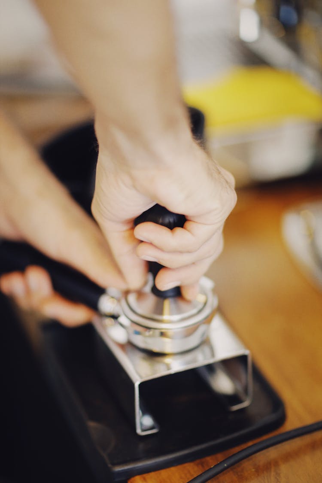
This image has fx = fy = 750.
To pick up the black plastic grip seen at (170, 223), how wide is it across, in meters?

Probably around 0.033 meters.

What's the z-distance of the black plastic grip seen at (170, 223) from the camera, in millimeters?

Estimated at 531 millimeters.

